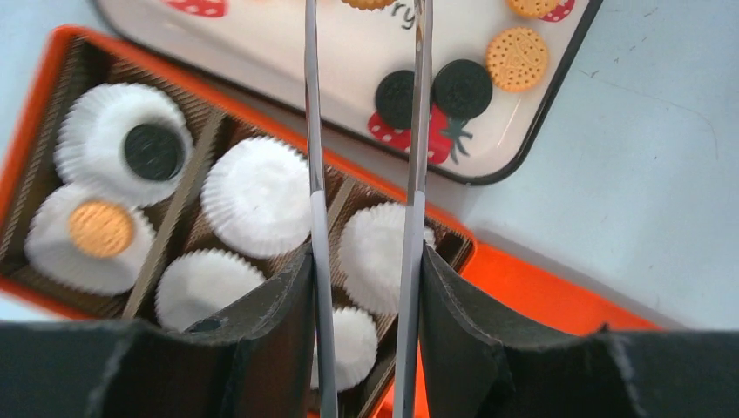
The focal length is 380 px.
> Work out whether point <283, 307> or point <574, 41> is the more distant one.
Point <574, 41>
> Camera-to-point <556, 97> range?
311 mm
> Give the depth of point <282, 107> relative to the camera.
293 mm
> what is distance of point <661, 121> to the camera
319 mm
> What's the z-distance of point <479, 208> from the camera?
330 mm
